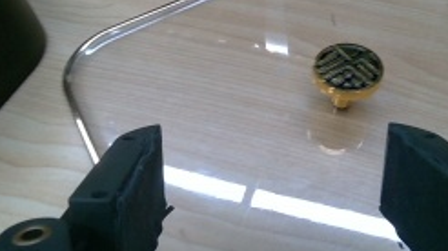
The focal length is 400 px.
**Question:** Give the horizontal direction the round gold knob has to move in to be centred in the image.
**Answer:** left

**Question:** Looking at this image, is the round gold knob too wide for a gripper whose fingers open to 8 cm?
**Answer:** no

